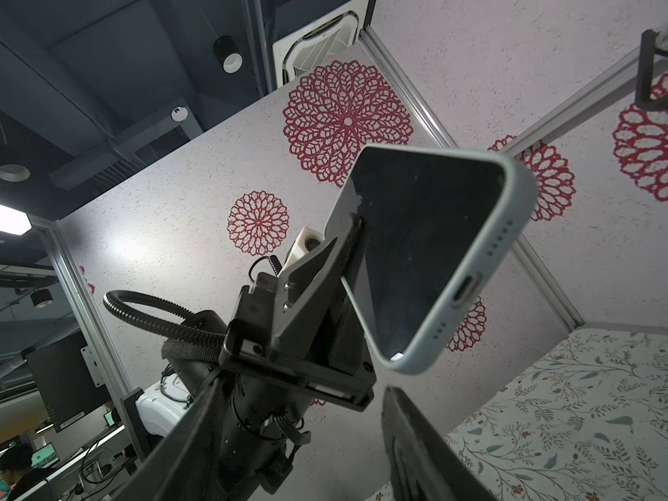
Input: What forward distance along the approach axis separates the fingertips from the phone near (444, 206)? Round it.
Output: 3 cm
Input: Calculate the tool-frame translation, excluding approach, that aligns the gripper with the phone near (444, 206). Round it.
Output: right 5 cm / up 5 cm
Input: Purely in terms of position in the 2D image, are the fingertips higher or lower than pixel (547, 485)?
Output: higher
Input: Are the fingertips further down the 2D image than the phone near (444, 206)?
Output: yes
